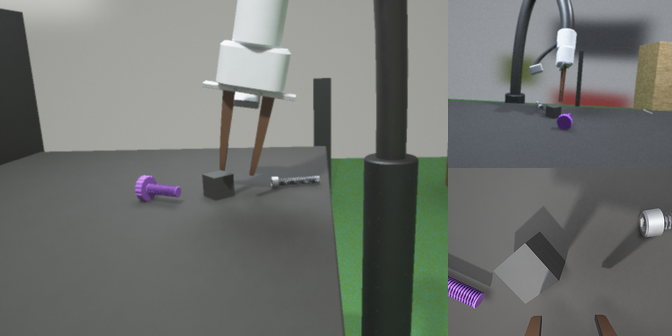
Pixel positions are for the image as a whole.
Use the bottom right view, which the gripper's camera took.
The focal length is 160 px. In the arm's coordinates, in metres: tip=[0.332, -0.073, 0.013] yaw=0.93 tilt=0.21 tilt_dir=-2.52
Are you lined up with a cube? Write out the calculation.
Cube: at (532, 268)
Where the gripper would land: (573, 284)
Error right in the picture ≈ -0.027 m
Error up in the picture ≈ 0.031 m
Picture right, in the arm's axes = (cos(yaw), sin(yaw)) = (cos(0.93), sin(0.93)) = (0.598, 0.802)
Picture up, in the arm's axes = (-sin(yaw), cos(yaw)) = (-0.802, 0.598)
Move = error right * picture right + error up * picture up = -0.027 * (0.598, 0.802) + 0.031 * (-0.802, 0.598) = (-0.041, -0.003) m
Target = tip + move = (0.332, -0.073) + (-0.041, -0.003) = (0.291, -0.076) m
Distance to move = sqrt((-0.041)^2 + (-0.003)^2) = 0.041 m
Lined up (within 0.02 m)? 0.041 >= 0.02, so no
